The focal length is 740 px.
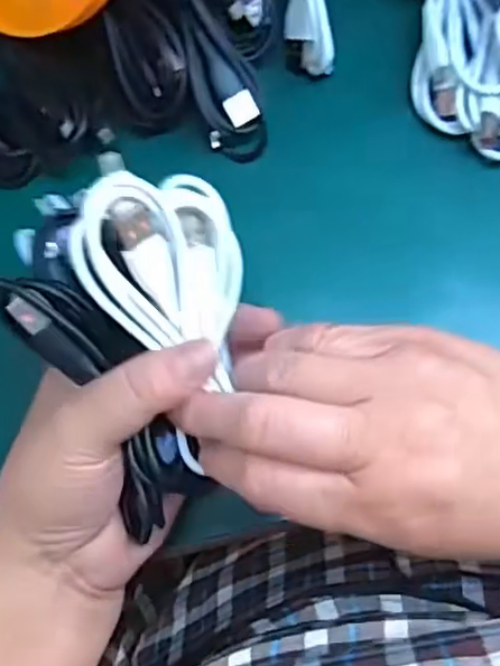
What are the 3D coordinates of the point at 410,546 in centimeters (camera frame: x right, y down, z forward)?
(5.3, 7.0, 23.5)

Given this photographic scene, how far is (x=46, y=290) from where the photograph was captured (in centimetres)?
25.9

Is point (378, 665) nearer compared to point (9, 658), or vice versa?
point (378, 665)

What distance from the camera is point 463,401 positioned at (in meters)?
0.236

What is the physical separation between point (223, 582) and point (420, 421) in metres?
0.206

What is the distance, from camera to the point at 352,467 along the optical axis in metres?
0.225

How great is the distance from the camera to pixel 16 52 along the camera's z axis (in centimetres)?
36.8

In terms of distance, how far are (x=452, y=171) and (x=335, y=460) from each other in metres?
0.194

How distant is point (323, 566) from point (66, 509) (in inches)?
5.86

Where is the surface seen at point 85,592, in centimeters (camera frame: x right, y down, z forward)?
(-6.6, 10.4, 28.7)

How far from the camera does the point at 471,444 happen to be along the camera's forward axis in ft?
0.759

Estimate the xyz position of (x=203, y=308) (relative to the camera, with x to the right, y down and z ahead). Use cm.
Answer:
(-1.7, -0.8, 27.3)

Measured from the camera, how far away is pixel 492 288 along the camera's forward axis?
1.172ft

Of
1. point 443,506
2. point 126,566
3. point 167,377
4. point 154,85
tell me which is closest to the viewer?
point 443,506

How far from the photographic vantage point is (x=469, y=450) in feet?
0.755

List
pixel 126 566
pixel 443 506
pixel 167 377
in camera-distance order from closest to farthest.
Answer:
1. pixel 443 506
2. pixel 167 377
3. pixel 126 566

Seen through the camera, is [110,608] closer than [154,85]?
Yes

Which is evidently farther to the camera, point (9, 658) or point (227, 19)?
point (227, 19)

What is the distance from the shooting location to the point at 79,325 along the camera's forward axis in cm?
26.3

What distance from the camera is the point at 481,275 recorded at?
359mm

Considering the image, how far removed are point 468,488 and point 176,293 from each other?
0.119m

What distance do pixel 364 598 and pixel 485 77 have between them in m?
0.246

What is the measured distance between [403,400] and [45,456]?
0.129m
